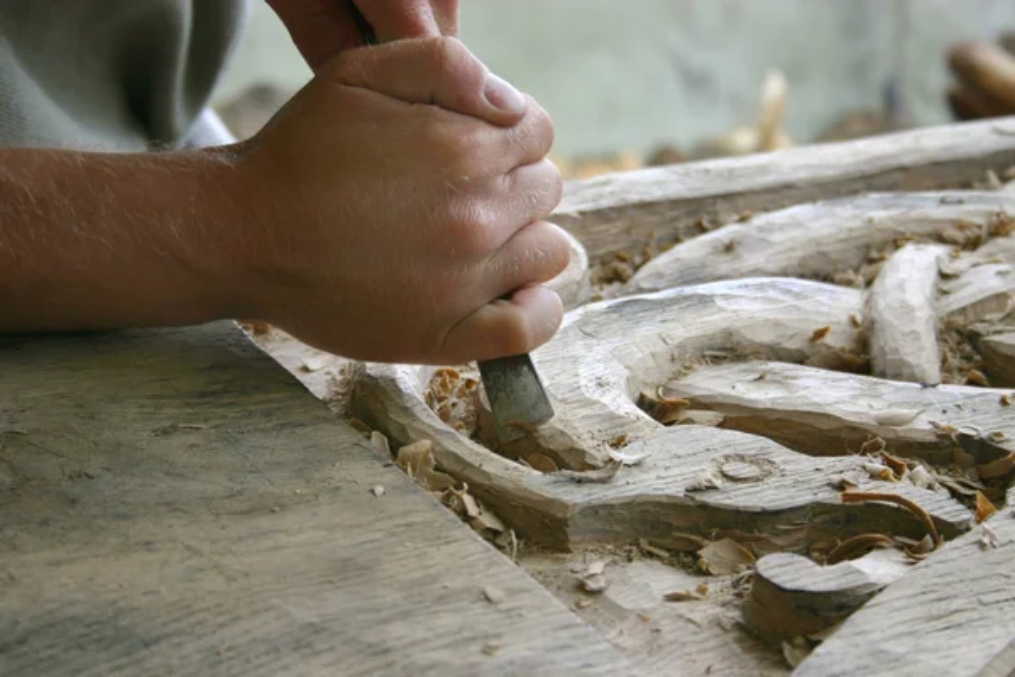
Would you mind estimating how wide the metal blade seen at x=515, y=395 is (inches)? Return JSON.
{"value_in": 0.7}
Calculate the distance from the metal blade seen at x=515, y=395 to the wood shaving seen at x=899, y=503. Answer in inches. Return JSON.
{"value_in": 5.1}
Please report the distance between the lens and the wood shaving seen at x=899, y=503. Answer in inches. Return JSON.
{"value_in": 20.5}
